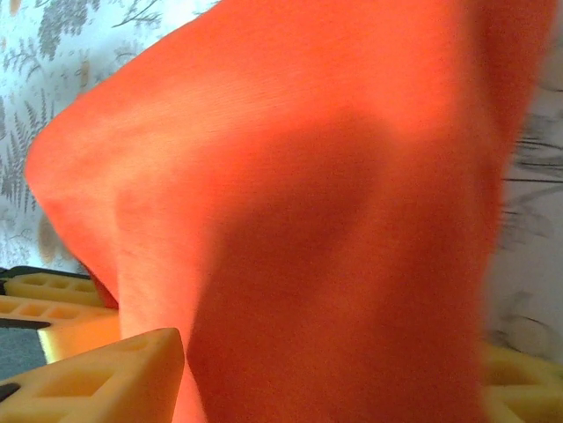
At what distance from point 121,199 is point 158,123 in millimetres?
37

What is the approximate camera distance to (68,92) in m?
0.241

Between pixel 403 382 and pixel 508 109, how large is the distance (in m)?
0.066

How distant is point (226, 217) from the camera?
4.28 inches

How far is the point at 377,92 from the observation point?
0.273 ft

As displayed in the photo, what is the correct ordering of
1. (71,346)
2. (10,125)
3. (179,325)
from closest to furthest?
(179,325), (71,346), (10,125)

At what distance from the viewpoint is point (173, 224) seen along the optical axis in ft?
0.397

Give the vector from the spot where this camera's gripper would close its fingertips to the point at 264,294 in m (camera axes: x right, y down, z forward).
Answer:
(-0.007, -0.012, 0.003)

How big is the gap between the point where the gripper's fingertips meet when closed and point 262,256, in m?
0.025

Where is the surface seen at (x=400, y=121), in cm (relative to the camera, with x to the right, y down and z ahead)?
(2.7, -2.1, 8.0)

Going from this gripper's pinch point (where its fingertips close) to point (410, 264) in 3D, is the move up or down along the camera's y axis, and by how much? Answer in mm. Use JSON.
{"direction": "up", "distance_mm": 23}

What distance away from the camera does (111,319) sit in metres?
0.151

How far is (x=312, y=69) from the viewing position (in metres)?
0.091

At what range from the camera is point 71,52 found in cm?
23.8

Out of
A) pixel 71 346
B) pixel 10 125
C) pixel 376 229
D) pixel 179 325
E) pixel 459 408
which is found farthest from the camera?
pixel 10 125

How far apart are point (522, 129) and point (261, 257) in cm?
7.2

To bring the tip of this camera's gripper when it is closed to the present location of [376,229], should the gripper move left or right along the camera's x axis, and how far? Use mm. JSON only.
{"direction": "right", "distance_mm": 21}

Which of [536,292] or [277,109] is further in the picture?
[277,109]

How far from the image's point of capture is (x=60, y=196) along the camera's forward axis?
0.147 metres

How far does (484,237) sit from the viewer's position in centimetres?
8.0

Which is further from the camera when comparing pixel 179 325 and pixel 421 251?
pixel 179 325

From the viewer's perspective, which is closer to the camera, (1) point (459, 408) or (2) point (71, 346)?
(1) point (459, 408)

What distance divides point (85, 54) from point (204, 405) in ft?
0.749

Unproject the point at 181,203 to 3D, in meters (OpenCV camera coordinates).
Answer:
(-0.036, -0.003, 0.120)

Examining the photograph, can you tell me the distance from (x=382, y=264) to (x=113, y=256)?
0.109 metres

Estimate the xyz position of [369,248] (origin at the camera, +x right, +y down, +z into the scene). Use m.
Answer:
(0.020, 0.009, 0.082)
